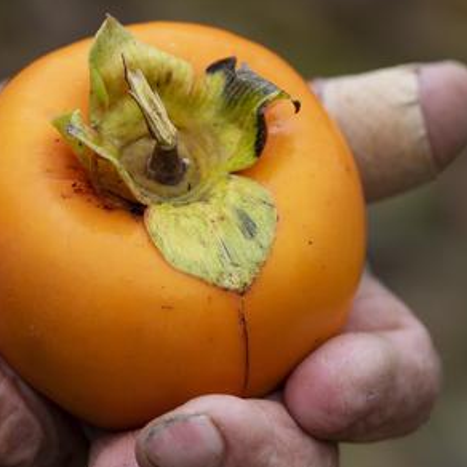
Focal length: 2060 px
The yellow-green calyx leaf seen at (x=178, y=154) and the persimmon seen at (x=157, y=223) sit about 1.7 cm from each other.
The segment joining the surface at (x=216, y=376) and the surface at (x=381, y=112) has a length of 9.5 cm.
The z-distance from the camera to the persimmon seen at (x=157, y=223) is 37.8 cm.
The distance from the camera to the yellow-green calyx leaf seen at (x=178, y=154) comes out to 38.8 cm.
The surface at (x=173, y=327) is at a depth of 37.5 cm.
